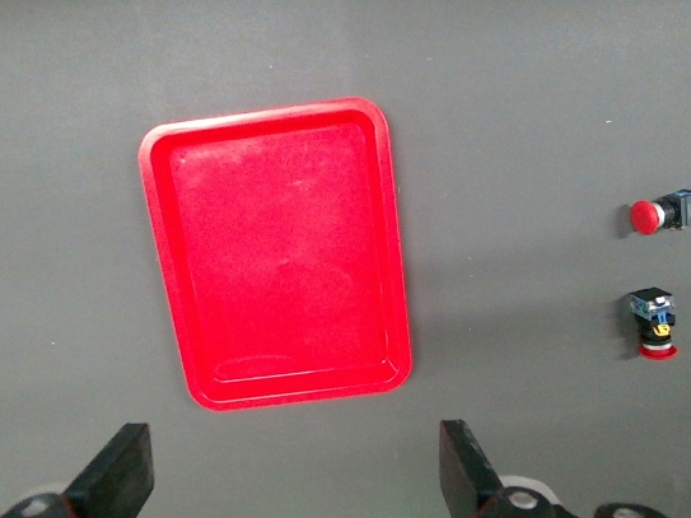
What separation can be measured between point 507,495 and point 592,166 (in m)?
0.537

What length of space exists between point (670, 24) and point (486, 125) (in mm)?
213

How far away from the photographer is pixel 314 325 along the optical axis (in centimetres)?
58.7

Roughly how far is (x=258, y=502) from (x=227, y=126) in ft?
1.566

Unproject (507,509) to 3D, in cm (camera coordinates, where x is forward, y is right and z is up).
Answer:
(10.2, 3.4, -5.2)

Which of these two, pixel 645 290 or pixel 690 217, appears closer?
pixel 690 217

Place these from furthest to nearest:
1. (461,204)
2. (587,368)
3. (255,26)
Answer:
(587,368) → (461,204) → (255,26)

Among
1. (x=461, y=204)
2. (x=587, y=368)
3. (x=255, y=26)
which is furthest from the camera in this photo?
(x=587, y=368)

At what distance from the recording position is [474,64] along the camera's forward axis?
53.4 cm

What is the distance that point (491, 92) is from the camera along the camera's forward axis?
0.541 metres

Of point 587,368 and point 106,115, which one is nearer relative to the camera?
point 106,115

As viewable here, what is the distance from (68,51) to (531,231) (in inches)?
21.57

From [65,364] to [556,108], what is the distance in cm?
64.8

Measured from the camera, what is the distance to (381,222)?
54.8 cm

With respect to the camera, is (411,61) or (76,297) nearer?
(411,61)

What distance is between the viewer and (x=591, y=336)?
0.604 meters

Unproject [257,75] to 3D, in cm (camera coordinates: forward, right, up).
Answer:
(52.9, -9.5, 19.7)

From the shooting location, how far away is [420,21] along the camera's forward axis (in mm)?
523

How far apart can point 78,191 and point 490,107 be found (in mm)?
470

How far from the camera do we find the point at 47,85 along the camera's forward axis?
52.4 centimetres

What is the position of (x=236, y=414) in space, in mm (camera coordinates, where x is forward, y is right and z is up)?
(612, -138, -196)

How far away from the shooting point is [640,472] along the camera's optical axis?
64.7 cm

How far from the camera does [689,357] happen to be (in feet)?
2.014
